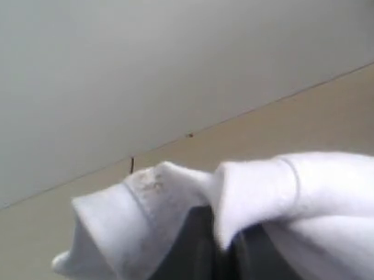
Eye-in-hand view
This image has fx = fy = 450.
Question: Distance of the pale wall at pixel (153, 29) from the lens in centimeters? Use a full sentence.
Answer: The distance between the lens and the pale wall at pixel (153, 29) is 66.9 cm.

Question: Looking at this photo, what's the depth of the surface at (218, 71) in centimeters? Use a full sentence.
Answer: Measured from the camera, the surface at (218, 71) is 72.0 cm away.

Question: Could you estimate how far the surface at (118, 108) is from the camera in centimeters? Use a full sentence.
Answer: The distance from the camera to the surface at (118, 108) is 76.9 cm.

Question: Camera distance of the surface at (202, 18) in centimeters? Use a full sentence.
Answer: The range from the camera to the surface at (202, 18) is 65.6 cm.

Question: For this image, determine the depth of the surface at (329, 82). I need it in centimeters. Use a full sentence.
Answer: The surface at (329, 82) appears at a camera distance of 74.4 cm.

Question: Is the surface at (304, 110) nearer than 30 cm to the camera or not? Yes or no?
Answer: no

Question: The surface at (313, 99) is how far from the camera in centimeters? Tell me briefly.
Answer: The scene depth at the surface at (313, 99) is 73.7 cm.

